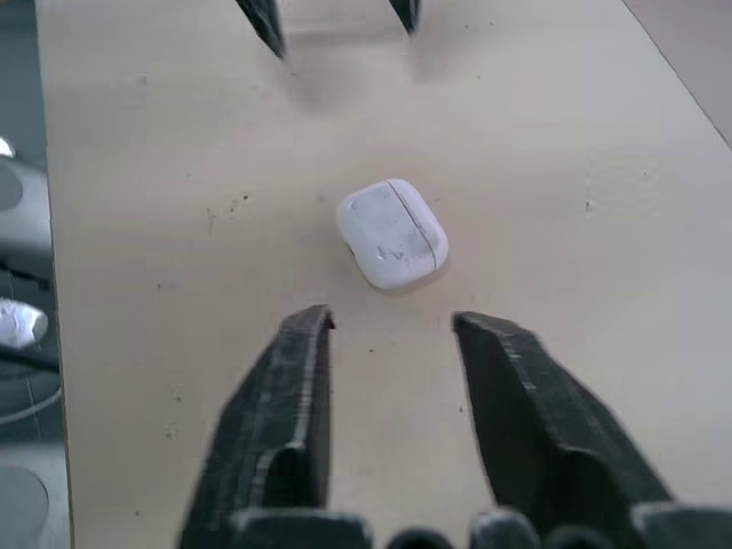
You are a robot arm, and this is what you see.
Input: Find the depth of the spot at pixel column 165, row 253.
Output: 19.9 centimetres.
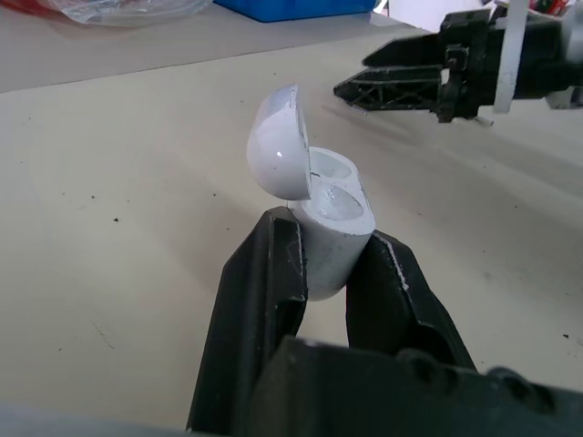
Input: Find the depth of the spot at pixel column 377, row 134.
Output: 26.6 centimetres.
